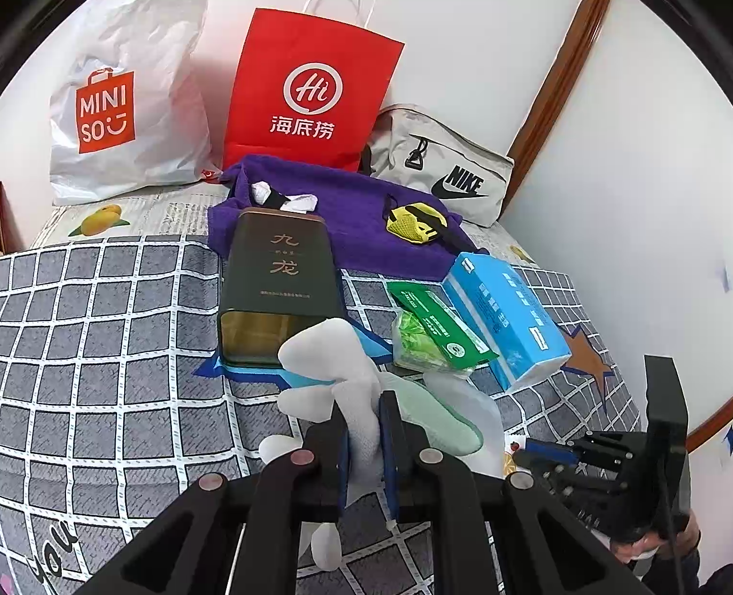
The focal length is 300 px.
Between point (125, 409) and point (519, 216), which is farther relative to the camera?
point (519, 216)

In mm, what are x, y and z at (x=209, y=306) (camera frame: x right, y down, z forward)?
(-128, 5, 217)

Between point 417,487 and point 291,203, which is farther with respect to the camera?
point 291,203

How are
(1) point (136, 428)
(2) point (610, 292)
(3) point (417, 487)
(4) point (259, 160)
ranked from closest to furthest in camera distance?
1. (3) point (417, 487)
2. (1) point (136, 428)
3. (4) point (259, 160)
4. (2) point (610, 292)

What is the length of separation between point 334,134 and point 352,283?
0.271 metres

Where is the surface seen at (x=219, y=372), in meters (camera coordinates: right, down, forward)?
(-0.103, 0.050, 0.183)

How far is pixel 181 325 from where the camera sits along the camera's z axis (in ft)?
0.631

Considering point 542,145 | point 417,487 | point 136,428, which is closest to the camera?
point 417,487

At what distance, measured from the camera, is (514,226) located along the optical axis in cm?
78.4

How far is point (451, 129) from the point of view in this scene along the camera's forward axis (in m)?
0.479

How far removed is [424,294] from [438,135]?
0.350 meters

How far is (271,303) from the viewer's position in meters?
0.169

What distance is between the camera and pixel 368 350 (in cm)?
24.6

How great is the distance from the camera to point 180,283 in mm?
214

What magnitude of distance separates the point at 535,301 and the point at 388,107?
421 mm

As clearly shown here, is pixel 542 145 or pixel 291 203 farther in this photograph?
pixel 542 145

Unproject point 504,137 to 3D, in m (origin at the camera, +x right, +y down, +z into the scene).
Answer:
(0.383, -0.454, 0.674)

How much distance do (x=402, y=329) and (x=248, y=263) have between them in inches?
5.39

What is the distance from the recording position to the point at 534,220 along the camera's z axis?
71.9cm

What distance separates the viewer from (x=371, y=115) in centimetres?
40.8

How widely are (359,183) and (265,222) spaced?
0.271 metres

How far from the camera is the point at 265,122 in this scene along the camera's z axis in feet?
1.192

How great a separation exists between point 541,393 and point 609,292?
18.95 inches
